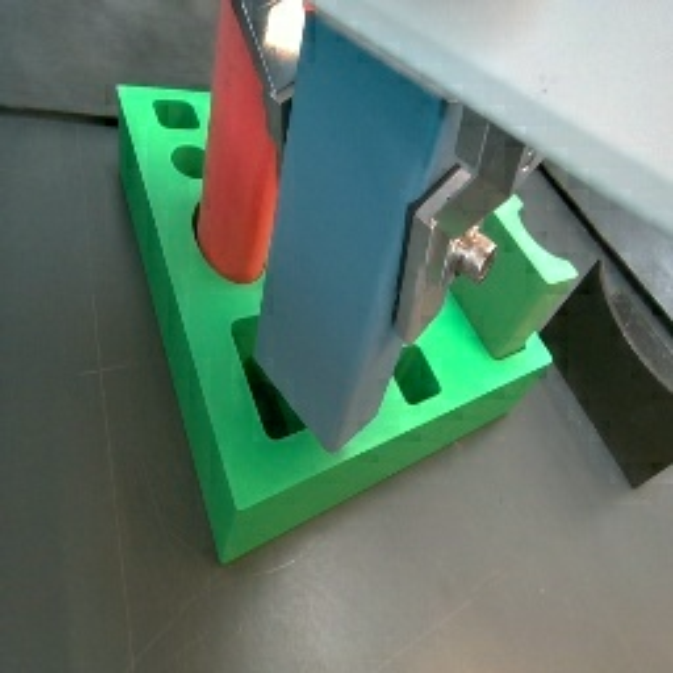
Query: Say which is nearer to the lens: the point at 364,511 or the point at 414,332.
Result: the point at 414,332
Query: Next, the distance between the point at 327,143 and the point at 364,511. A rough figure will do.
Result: 6 inches
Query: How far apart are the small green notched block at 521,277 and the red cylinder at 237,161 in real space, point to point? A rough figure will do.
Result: 6 inches
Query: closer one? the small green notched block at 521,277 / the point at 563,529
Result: the small green notched block at 521,277
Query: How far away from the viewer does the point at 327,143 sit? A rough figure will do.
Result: 5 inches
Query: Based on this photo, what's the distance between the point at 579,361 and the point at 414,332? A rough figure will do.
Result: 11 inches
